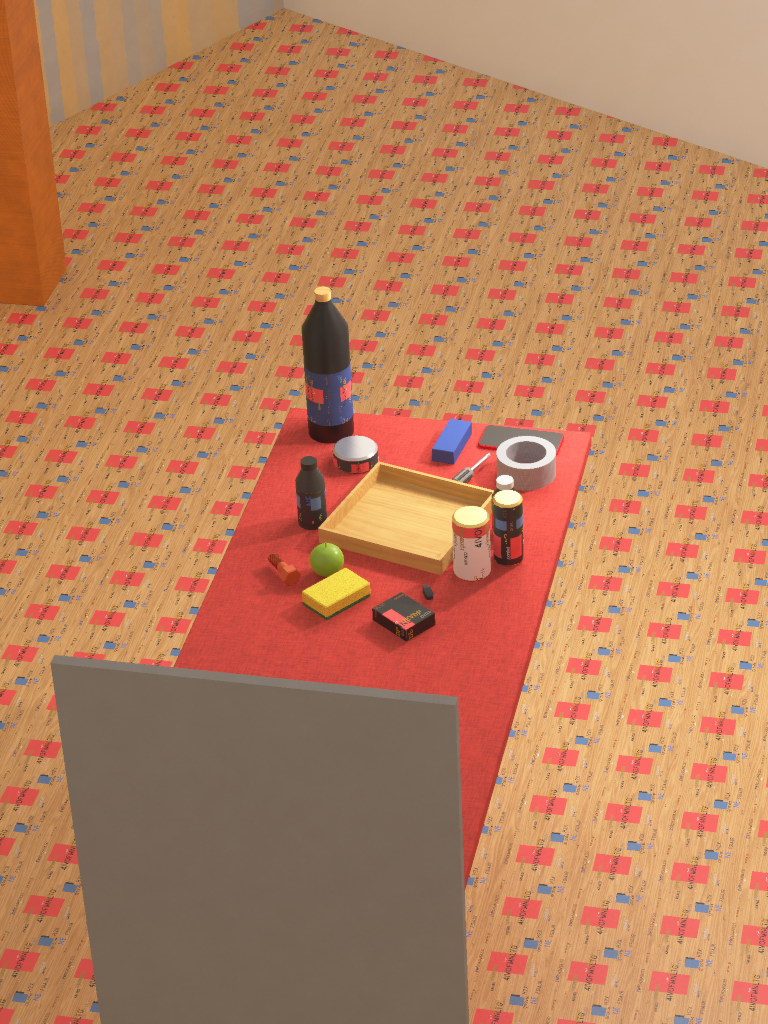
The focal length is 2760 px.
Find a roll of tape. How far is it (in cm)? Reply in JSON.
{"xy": [531, 454], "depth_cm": 517.7}
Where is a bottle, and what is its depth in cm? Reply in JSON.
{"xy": [310, 495], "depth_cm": 499.3}
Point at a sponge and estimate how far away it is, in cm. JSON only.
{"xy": [336, 593], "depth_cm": 482.3}
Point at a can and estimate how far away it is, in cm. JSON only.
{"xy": [508, 528], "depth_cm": 486.7}
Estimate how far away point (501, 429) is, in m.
5.271
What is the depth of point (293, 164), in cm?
789.1
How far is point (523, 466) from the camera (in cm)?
509.3
